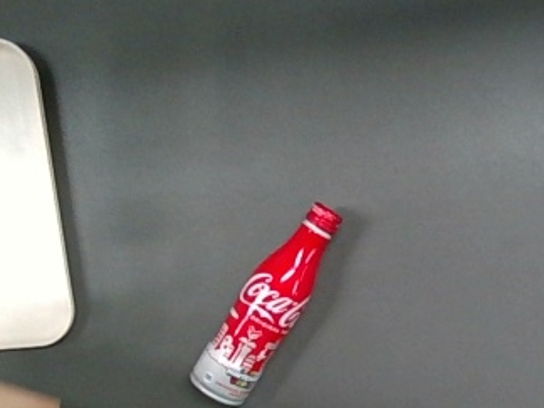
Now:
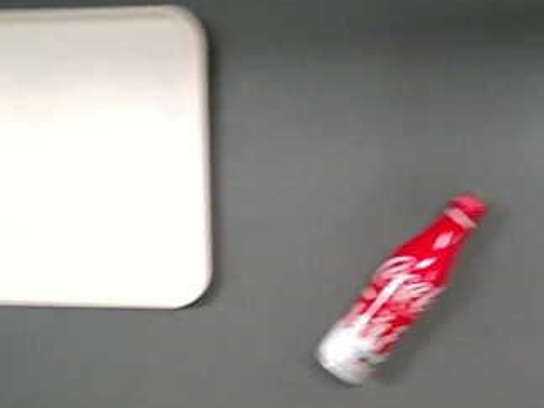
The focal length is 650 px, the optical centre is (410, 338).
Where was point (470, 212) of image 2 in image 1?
[328, 221]
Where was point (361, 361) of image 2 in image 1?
[237, 382]
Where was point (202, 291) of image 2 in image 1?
[67, 327]
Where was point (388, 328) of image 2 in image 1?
[258, 346]
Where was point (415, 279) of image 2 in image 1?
[275, 295]
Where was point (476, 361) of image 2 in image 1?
[353, 369]
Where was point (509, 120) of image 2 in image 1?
[357, 126]
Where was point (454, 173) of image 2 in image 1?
[308, 184]
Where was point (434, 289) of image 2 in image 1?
[296, 303]
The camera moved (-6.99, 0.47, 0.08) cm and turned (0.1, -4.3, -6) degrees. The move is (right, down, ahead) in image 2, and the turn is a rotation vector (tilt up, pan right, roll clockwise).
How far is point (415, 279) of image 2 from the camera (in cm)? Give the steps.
In image 1: (275, 295)
Lens distortion: small
With the camera's turn undone = (275, 295) rotated by (-0.1, 4.3, 6) degrees = (330, 285)
Disparity in x = 330 − 415 = -85 px
Pixels from centre = 330 − 410 = -80 px
Depth = (focal length × move right − pixels from centre × move ahead) ÷ disparity = (650 × (-6.99) − (-80) × 0.08) ÷ (-85) = (-4543.5 − (-6.4)) ÷ (-85) = -4537.1 ÷ (-85) = 53.4 cm
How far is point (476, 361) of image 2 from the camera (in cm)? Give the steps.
In image 1: (353, 369)
Lens distortion: small
With the camera's turn undone = (353, 369) rotated by (-0.1, 4.3, 6) degrees = (399, 366)
Disparity in x = 399 − 476 = -77 px
Pixels from centre = 399 − 410 = -11 px
Depth = (focal length × move right − pixels from centre × move ahead) ÷ disparity = (650 × (-6.99) − (-11) × 0.08) ÷ (-77) = (-4543.5 − (-0.88)) ÷ (-77) = -4542.62 ÷ (-77) = 59.0 cm
